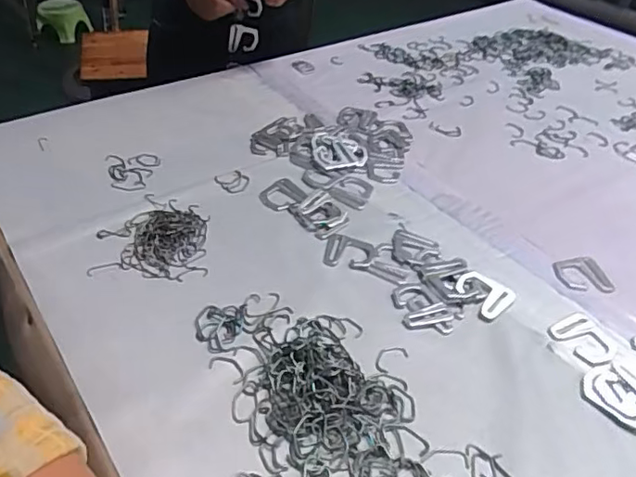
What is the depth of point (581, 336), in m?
0.527
